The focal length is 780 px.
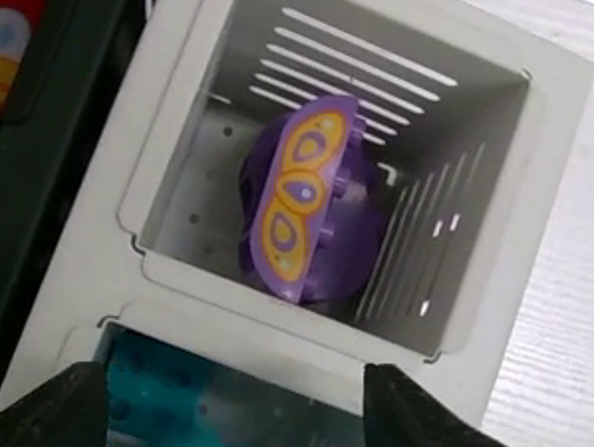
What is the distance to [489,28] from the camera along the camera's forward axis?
0.644ft

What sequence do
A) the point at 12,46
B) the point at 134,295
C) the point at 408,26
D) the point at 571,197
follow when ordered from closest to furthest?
the point at 134,295 → the point at 408,26 → the point at 12,46 → the point at 571,197

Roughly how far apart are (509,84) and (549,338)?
0.16 meters

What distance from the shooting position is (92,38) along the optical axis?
0.585ft

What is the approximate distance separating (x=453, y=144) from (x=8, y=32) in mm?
144

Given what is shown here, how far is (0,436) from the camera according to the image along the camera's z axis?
0.10 metres

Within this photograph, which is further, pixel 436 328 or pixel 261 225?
pixel 261 225

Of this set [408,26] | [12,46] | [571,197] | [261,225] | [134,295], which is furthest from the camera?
[571,197]

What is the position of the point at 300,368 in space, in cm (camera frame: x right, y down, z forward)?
(0.1, 3.3, 17.5)

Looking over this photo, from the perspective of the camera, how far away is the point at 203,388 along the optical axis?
254 millimetres

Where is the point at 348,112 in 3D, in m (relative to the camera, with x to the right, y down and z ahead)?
(0.015, -0.032, 0.230)

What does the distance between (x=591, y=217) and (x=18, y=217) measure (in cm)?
25.1

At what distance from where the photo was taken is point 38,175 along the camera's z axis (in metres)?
0.17

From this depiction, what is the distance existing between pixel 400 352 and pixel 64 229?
0.08 meters

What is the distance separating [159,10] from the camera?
181 mm

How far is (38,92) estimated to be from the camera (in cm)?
17.4

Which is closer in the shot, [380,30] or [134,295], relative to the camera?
[134,295]

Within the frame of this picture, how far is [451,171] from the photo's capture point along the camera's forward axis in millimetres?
231

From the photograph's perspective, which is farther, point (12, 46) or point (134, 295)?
point (12, 46)

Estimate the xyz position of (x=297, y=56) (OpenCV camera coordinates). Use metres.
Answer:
(0.000, -0.047, 0.229)

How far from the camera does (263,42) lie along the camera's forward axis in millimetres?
226

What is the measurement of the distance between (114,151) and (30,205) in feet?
0.07
